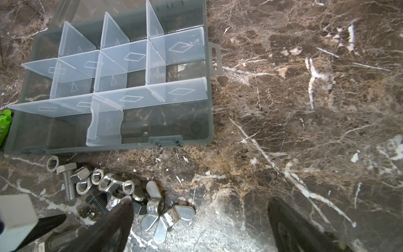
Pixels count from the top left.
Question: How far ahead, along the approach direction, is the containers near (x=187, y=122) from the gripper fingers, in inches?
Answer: 5.1

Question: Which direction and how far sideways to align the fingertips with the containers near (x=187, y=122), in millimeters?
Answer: left by 18

